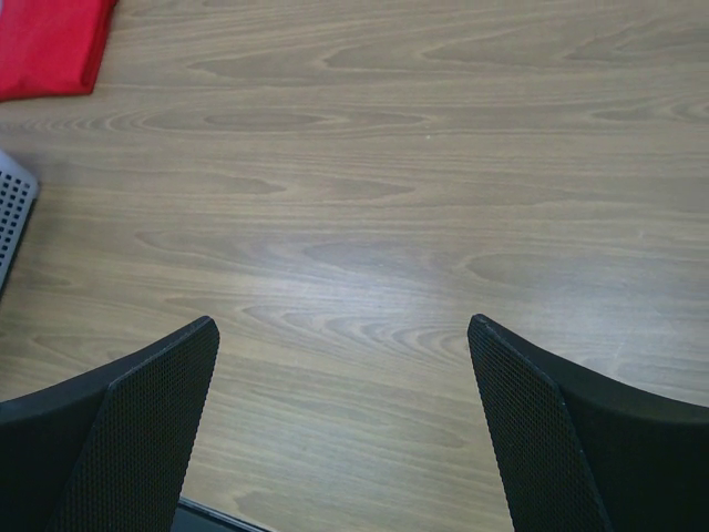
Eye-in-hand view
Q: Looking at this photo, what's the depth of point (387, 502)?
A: 35.1 cm
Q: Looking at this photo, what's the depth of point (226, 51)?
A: 52.3 cm
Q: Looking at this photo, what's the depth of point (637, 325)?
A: 32.3 cm
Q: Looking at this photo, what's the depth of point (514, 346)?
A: 11.2 cm
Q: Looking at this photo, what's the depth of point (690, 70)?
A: 35.2 cm
